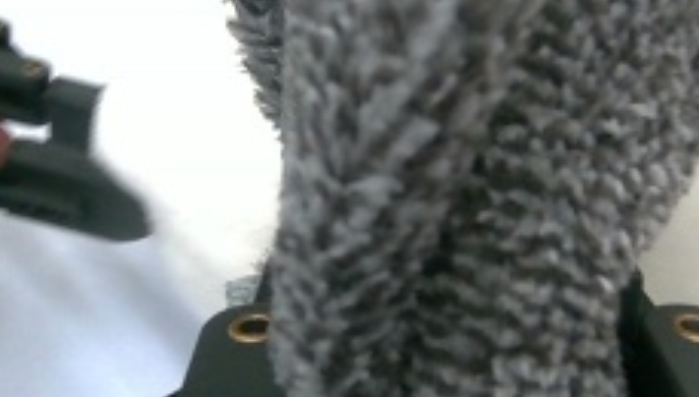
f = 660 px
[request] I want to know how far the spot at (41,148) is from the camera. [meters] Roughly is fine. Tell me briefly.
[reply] Along the camera's viewing axis, the spot at (41,148) is 0.19 meters out.
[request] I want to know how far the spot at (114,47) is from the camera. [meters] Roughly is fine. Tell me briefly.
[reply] Along the camera's viewing axis, the spot at (114,47) is 0.35 meters out.
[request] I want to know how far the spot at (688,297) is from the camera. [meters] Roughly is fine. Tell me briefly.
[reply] Along the camera's viewing axis, the spot at (688,297) is 0.22 meters out.
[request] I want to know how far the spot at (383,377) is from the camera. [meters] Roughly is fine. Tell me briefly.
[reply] Along the camera's viewing axis, the spot at (383,377) is 0.06 meters out.
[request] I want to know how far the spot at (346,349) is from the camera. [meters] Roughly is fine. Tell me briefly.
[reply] Along the camera's viewing axis, the spot at (346,349) is 0.06 meters out.
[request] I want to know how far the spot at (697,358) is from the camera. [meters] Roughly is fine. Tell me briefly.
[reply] Along the camera's viewing axis, the spot at (697,358) is 0.07 meters out.
